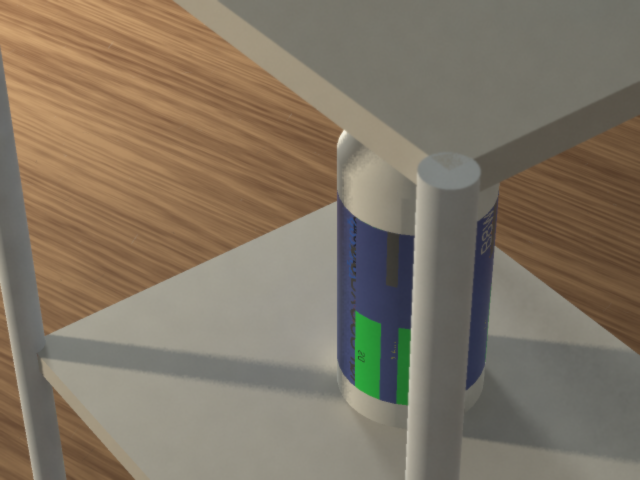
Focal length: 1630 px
Does point (x=272, y=47) appear closer to the camera than point (x=85, y=274) in this picture?
yes

Next, the distance between point (x=79, y=436) and point (x=538, y=368). (Unit: m)
0.470 m

What depth would a depth sensor at the camera report for point (x=538, y=368), in m?
0.776 m

